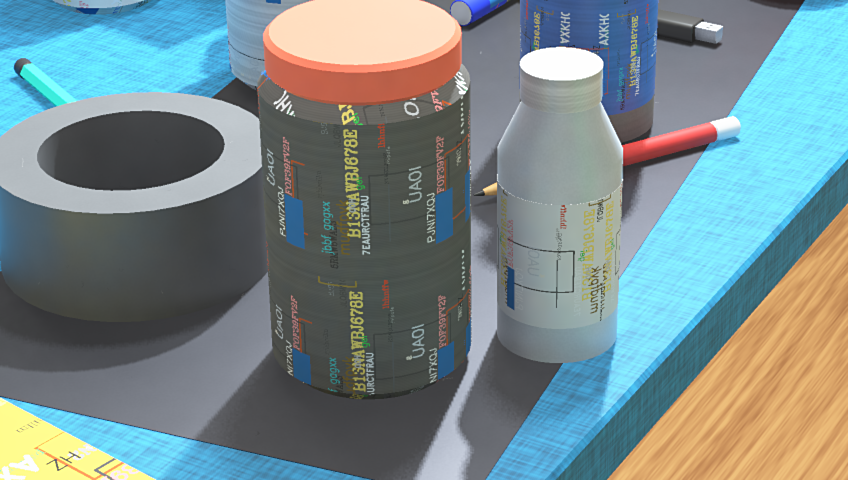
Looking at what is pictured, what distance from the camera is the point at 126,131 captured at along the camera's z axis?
875mm

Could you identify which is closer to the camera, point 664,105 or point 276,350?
point 276,350

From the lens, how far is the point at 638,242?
0.862m

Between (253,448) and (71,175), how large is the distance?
0.194 m

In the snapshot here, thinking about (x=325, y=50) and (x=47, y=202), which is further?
(x=47, y=202)

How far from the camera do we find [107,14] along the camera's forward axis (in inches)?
43.35

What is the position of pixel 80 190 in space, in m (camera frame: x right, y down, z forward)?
(-0.134, -0.019, 0.805)

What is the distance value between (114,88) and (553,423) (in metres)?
0.365

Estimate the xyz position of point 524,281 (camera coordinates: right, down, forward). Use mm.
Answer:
(37, 15, 766)

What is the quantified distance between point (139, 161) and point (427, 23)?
0.204 m

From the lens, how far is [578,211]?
74.8 centimetres

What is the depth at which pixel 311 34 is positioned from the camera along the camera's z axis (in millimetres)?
718

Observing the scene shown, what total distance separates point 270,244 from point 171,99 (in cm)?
15.7

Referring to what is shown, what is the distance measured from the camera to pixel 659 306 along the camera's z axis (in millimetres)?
815

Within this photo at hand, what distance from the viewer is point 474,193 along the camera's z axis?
2.969 ft

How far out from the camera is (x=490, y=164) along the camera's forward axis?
0.930 meters

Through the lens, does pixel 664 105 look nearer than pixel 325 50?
No
